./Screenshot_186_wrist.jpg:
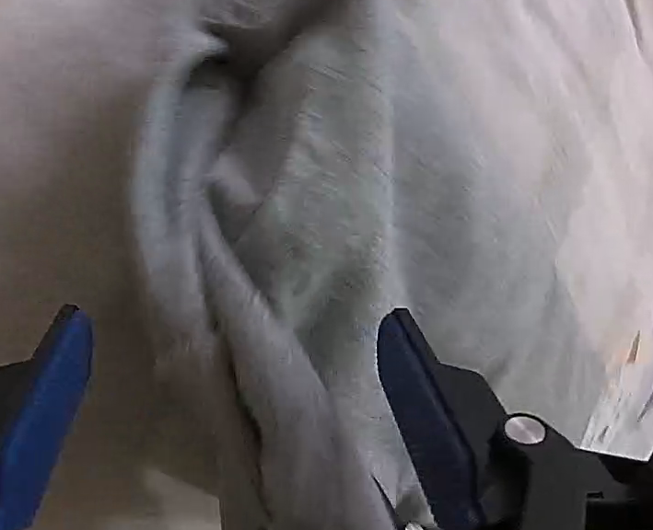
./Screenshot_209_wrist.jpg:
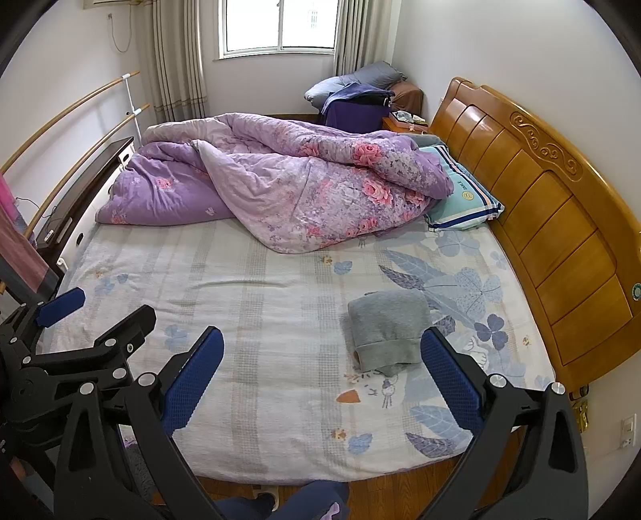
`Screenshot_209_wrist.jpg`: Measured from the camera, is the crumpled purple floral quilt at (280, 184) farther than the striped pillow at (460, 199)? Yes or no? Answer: No.
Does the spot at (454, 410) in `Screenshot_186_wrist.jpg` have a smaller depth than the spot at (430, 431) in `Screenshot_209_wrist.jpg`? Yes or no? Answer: Yes.
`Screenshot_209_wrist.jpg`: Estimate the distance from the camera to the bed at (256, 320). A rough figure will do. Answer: Approximately 27 in.
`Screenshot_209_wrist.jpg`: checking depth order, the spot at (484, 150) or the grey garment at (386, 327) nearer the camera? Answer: The grey garment at (386, 327).
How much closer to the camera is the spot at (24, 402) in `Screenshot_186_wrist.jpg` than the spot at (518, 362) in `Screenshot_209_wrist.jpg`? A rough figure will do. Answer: 22 in.
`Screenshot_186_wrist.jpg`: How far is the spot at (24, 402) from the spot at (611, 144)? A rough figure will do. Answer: Approximately 20 in.
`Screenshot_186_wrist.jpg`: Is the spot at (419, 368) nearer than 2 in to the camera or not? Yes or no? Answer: No.
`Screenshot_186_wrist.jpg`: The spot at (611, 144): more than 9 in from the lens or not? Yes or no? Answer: Yes.
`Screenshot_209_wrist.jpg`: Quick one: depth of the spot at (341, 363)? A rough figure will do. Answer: Approximately 25 in.
